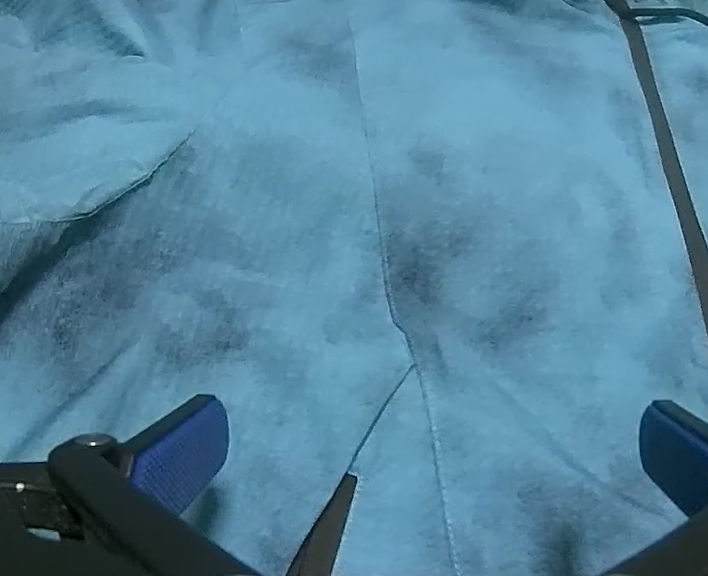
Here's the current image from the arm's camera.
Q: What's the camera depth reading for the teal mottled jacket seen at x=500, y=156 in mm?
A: About 331 mm
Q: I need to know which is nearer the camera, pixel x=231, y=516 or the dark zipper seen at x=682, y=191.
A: Pixel x=231, y=516
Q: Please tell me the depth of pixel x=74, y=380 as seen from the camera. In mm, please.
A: About 195 mm
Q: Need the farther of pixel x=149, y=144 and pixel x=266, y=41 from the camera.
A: Pixel x=266, y=41
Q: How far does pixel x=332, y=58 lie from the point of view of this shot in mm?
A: About 366 mm
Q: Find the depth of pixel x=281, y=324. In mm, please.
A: About 250 mm
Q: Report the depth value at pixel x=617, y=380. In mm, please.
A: About 254 mm
